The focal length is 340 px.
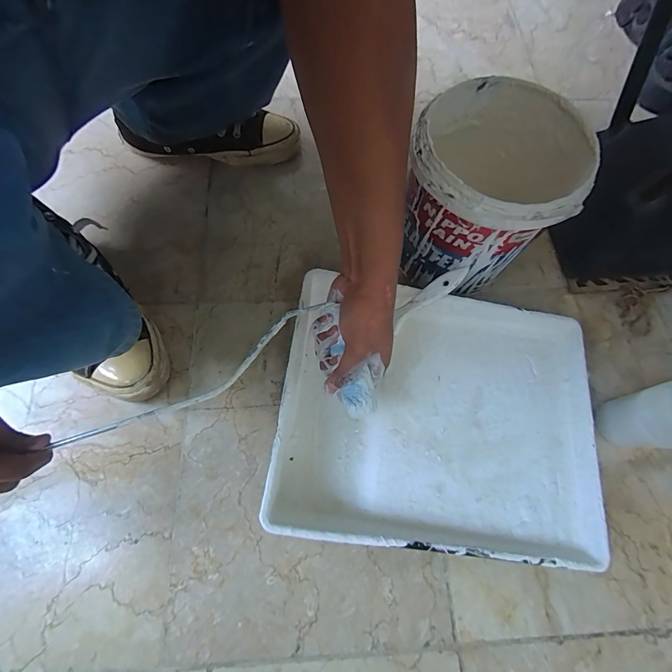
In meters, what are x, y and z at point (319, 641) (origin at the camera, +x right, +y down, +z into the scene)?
(-0.017, 0.311, 0.351)

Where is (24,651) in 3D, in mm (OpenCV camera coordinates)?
(-306, 310, 338)

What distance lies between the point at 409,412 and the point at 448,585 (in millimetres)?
186

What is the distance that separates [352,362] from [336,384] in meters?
0.032

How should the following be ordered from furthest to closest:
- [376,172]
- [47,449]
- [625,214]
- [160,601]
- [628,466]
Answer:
[625,214] → [628,466] → [160,601] → [47,449] → [376,172]

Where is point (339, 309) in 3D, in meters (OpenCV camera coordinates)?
(0.003, -0.026, 0.342)

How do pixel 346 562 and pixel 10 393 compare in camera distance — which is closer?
pixel 346 562

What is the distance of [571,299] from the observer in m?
0.501

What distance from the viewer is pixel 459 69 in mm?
662

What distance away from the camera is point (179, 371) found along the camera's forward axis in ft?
1.459

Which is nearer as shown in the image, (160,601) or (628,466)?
(160,601)

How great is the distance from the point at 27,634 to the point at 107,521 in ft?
0.374

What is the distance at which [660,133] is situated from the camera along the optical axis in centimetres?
45.4

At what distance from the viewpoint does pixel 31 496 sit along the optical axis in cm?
38.8

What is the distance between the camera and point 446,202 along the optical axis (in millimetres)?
327

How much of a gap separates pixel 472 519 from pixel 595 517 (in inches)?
5.06

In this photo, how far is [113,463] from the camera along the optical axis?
40.4 centimetres

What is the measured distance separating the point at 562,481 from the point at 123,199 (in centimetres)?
71.9

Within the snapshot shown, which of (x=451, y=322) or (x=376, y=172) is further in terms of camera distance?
(x=451, y=322)

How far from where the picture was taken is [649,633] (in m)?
0.361

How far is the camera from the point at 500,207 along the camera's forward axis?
0.325 metres

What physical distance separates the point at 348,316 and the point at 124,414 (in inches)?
12.26

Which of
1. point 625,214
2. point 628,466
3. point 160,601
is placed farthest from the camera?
point 625,214
